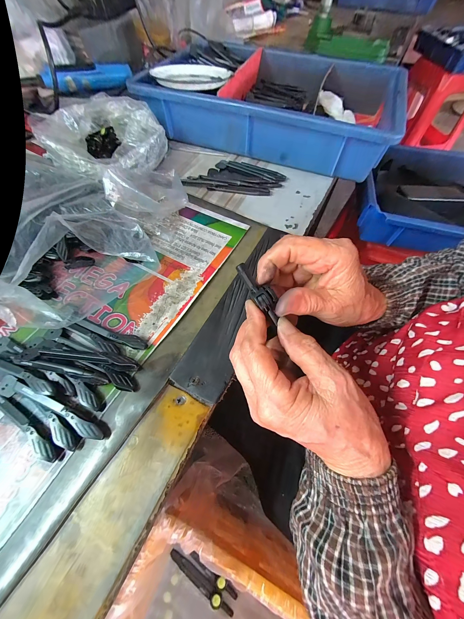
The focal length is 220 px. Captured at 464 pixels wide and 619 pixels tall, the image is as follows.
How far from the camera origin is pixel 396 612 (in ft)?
0.401

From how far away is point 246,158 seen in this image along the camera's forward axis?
0.404 metres

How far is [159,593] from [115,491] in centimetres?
40.4

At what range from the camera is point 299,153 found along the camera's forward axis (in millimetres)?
365

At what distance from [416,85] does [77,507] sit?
82.33 inches

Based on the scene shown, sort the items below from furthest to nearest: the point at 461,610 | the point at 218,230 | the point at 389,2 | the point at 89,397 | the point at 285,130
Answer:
the point at 389,2, the point at 285,130, the point at 218,230, the point at 89,397, the point at 461,610

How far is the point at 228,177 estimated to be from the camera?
360mm

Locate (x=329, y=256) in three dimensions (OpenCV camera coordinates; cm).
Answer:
(7.1, -3.9, 16.4)

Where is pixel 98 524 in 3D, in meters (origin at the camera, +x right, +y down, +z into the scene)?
(-0.094, 0.151, 0.158)

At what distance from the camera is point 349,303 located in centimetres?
17.8

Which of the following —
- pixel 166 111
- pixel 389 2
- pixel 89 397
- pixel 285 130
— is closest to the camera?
pixel 89 397

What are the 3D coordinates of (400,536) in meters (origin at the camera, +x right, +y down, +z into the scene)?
(0.097, 0.131, 0.129)

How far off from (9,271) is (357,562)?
346 mm

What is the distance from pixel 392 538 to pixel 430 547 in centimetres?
3.3

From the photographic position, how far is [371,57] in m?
0.701

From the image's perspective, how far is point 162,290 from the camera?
10.19 inches

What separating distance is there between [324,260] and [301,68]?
1.882 feet

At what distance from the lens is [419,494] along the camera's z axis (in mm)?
153

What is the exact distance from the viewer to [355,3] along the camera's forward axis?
1155mm

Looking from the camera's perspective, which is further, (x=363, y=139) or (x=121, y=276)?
(x=363, y=139)

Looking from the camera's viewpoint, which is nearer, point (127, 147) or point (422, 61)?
point (127, 147)

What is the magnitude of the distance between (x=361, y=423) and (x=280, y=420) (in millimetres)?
49
